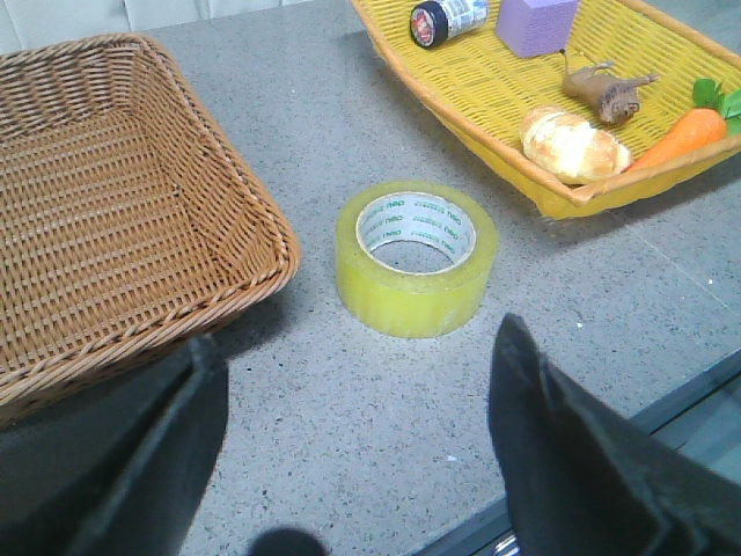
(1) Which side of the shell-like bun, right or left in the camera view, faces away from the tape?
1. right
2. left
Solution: 1. right
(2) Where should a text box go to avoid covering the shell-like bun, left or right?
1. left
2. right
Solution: 1. left
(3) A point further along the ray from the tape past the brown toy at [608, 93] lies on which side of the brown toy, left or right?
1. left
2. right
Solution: 2. right
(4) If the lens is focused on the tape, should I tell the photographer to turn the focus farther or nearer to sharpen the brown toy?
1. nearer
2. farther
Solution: 2. farther
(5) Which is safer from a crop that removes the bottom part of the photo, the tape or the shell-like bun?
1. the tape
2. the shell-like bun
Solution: 2. the shell-like bun
